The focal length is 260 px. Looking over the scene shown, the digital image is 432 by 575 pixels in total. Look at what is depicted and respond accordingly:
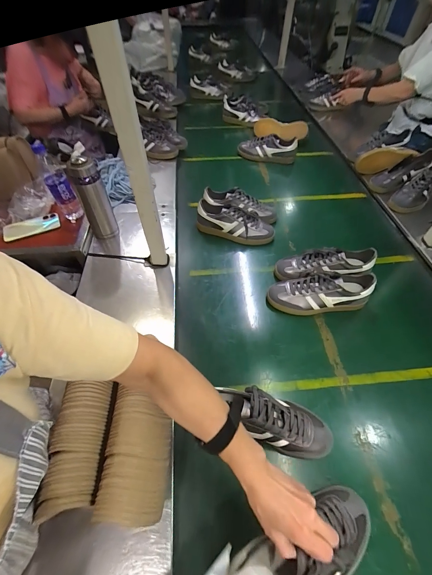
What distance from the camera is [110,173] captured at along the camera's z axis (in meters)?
1.054

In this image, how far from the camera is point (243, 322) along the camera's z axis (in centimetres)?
69.8

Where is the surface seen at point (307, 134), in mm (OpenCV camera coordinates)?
(437, -729, 1231)

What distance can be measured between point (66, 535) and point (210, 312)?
0.509 m

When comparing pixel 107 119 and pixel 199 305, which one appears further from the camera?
pixel 107 119

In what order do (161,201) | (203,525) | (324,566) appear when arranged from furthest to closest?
(161,201)
(203,525)
(324,566)

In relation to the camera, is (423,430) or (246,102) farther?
(246,102)

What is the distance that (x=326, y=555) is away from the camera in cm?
31.2

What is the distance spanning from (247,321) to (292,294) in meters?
0.141

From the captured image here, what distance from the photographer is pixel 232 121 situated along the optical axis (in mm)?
1424

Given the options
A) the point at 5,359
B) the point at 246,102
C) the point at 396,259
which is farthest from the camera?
the point at 246,102

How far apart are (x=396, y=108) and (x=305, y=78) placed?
1069mm

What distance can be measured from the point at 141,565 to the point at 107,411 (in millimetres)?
234

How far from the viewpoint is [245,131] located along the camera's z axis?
139.6cm

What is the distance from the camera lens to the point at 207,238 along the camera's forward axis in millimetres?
905

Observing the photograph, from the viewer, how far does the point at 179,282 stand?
2.522ft

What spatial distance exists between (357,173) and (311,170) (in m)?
0.183

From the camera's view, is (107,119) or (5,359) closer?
(5,359)

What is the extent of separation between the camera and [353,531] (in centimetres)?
40.2

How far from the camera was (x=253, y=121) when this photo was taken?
1330 millimetres

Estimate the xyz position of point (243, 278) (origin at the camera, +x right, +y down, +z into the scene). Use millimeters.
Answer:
(83, -26, 795)

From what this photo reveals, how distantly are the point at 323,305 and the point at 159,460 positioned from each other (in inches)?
20.53

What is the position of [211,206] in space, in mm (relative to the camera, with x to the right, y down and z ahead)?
(-14, -275, 882)
